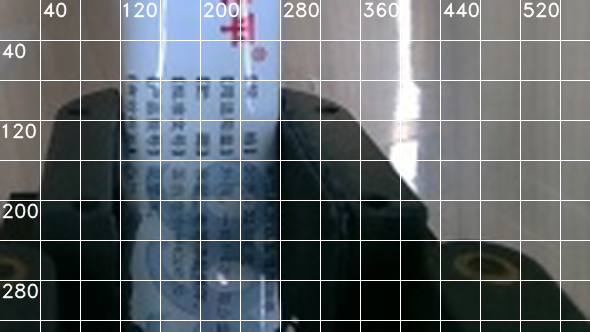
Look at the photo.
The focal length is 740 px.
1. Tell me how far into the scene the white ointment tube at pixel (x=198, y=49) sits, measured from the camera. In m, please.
0.090 m.
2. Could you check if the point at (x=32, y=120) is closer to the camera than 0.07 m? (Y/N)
N.
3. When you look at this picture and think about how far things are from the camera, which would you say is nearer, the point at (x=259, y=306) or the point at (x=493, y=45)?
The point at (x=259, y=306).
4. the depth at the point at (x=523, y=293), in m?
0.074 m.
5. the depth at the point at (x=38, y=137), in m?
0.148 m.
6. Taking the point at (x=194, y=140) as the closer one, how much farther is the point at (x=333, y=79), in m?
0.068 m.
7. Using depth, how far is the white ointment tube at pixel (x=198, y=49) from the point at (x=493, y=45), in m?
0.093 m.
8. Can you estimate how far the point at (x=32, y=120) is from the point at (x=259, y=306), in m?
0.076 m.
